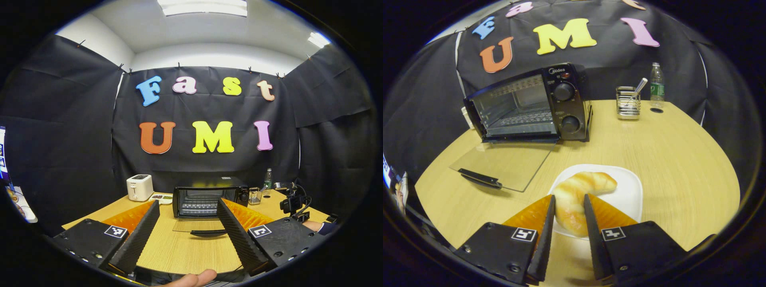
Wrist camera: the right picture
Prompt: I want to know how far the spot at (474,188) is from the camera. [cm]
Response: Approximately 21.1 cm.

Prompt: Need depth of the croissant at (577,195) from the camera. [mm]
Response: Approximately 135 mm.

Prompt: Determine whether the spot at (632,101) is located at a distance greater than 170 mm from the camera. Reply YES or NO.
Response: YES.

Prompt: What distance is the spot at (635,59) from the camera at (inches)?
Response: Approximately 18.8 in.

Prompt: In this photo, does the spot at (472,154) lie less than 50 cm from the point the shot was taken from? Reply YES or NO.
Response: YES.

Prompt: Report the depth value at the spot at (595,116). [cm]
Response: Approximately 44.1 cm.

